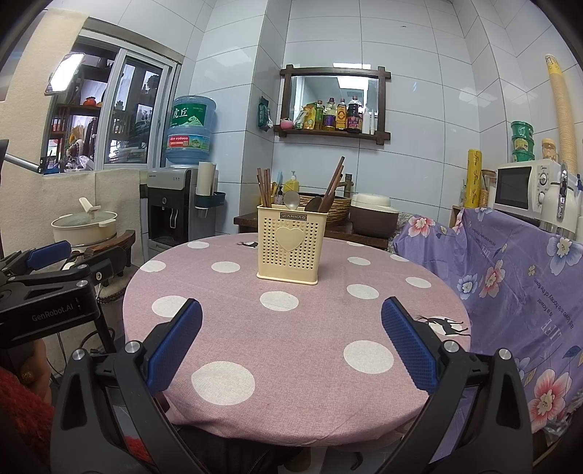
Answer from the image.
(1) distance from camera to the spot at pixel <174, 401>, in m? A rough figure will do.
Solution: Approximately 0.16m.
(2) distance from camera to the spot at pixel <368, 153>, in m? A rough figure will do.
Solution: Approximately 1.34m.
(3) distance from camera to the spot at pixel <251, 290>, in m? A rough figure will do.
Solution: Approximately 0.43m.
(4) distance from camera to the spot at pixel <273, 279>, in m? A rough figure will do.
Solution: Approximately 0.48m.
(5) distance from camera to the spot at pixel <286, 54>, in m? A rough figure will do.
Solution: Approximately 1.32m.
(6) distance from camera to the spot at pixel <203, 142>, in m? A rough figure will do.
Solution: Approximately 1.08m.
